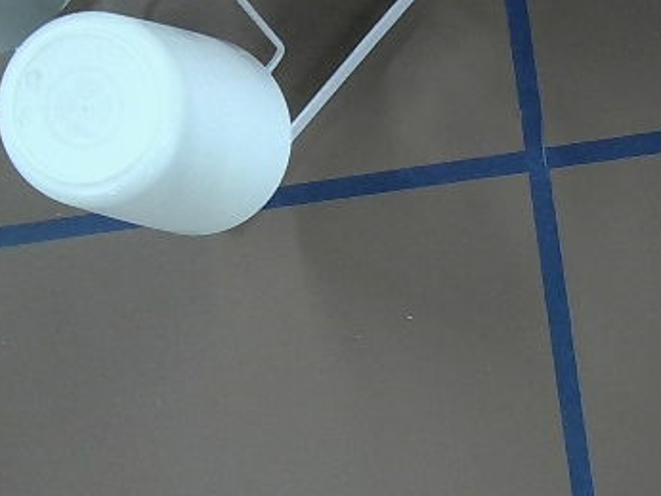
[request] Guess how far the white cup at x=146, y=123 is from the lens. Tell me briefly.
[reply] The range from the camera to the white cup at x=146, y=123 is 254 mm.
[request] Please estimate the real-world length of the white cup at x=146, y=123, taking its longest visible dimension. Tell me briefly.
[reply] Lengthwise, the white cup at x=146, y=123 comes in at around 98 mm.
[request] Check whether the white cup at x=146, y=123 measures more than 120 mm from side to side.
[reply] No
